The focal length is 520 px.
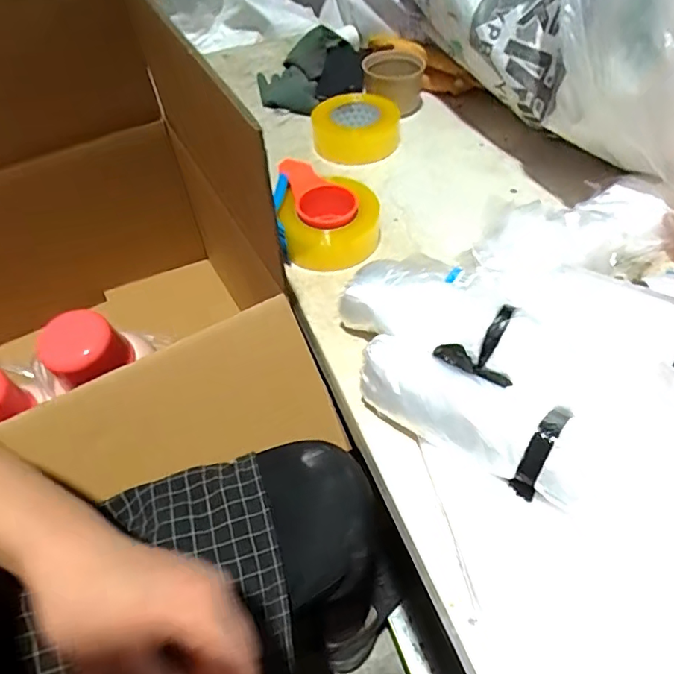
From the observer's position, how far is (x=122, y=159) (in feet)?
2.445

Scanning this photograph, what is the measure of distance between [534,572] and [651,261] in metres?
0.385

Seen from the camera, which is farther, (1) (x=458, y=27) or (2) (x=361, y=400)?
(1) (x=458, y=27)

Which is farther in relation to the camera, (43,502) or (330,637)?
(330,637)

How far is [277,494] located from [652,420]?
1.082 ft

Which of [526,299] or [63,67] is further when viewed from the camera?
[63,67]

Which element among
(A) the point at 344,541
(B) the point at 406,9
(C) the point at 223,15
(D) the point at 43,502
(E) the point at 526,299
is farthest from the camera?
(C) the point at 223,15

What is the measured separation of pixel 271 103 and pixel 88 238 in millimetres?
385

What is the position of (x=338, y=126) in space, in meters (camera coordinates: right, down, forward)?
(0.003, -0.330, 0.816)

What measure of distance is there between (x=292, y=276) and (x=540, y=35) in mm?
459

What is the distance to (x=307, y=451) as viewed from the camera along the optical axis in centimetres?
46.3

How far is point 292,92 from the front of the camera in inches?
34.60

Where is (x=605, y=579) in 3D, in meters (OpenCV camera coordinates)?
(0.206, 0.186, 0.397)

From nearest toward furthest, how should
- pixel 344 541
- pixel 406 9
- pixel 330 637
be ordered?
pixel 344 541 → pixel 330 637 → pixel 406 9

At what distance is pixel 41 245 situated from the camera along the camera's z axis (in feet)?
2.878

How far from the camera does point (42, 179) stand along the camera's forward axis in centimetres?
75.5

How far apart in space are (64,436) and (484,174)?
637 mm

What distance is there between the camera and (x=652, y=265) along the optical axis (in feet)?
1.943

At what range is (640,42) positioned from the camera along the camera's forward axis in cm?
57.7

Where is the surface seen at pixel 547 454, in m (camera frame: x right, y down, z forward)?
(0.169, 0.094, 0.418)

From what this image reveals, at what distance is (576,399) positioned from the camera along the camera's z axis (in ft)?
1.540

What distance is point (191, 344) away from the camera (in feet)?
1.793

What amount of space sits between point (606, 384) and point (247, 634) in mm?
364
